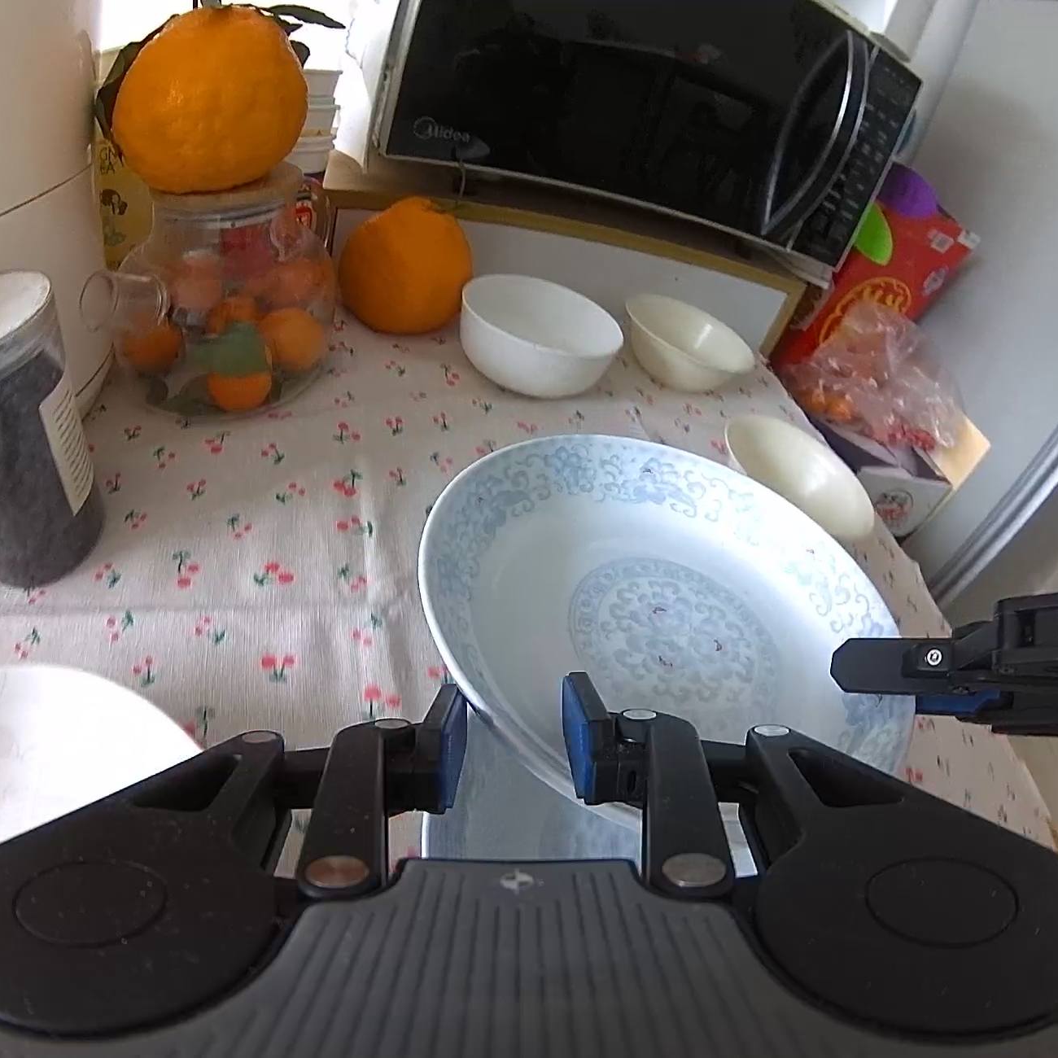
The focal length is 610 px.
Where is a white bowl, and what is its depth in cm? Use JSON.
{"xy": [530, 347], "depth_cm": 35.2}
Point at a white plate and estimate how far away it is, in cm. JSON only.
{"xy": [639, 563], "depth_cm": 21.9}
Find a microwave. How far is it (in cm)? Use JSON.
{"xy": [756, 119], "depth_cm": 38.1}
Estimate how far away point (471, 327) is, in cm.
36.8
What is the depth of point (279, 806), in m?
0.085
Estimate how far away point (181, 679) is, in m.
0.210
